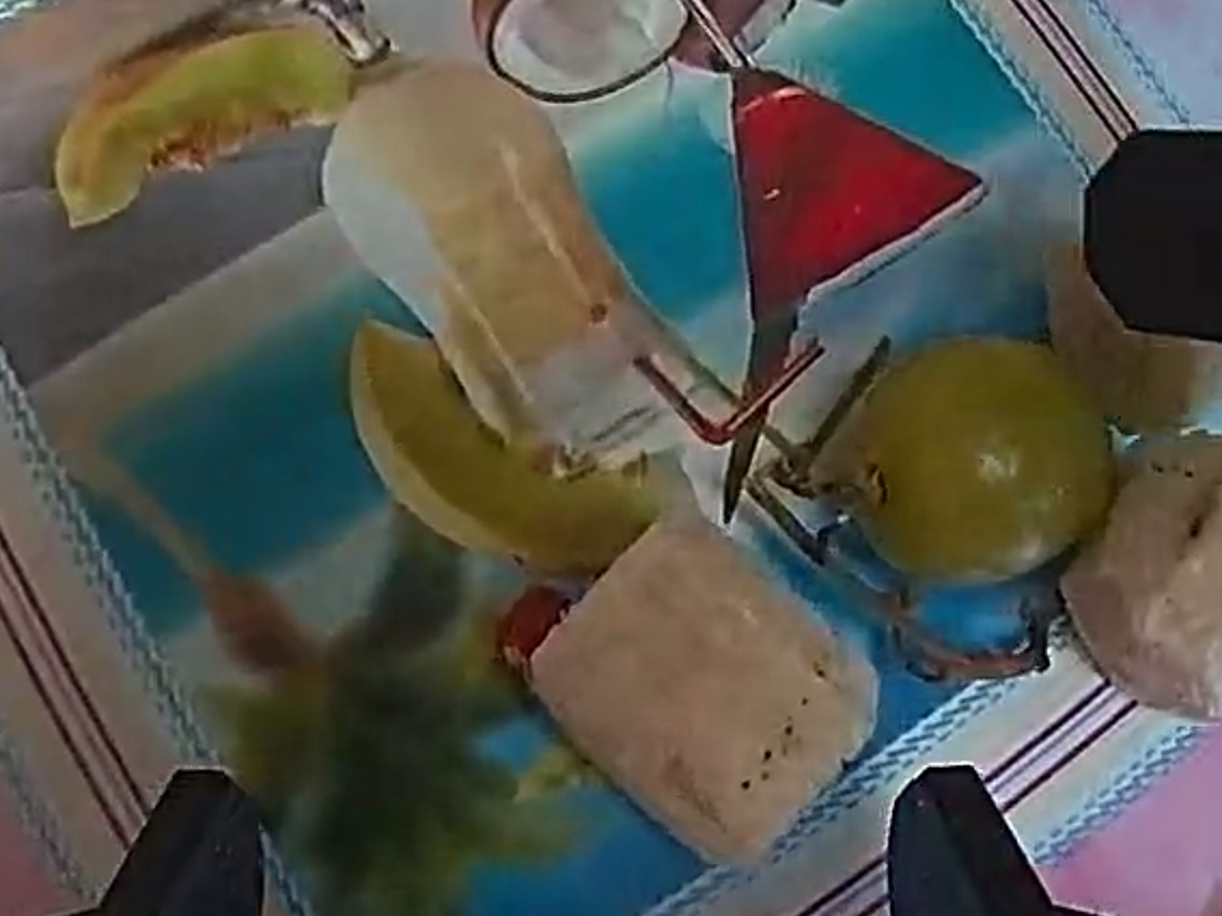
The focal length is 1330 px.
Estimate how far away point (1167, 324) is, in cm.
11.1
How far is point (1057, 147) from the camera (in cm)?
15.8
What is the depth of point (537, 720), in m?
0.135
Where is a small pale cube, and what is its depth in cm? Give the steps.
Pixel: (692, 675)
Edge pixels: (592, 587), (820, 792)
Size in the image = sqrt((820 - 592)^2 + (792 - 587)^2) = 307 px
Actual size: about 2.7 cm
Distance = focal length * actual size / size in the image = 1330 * 2.7 / 307 = 11.7 cm
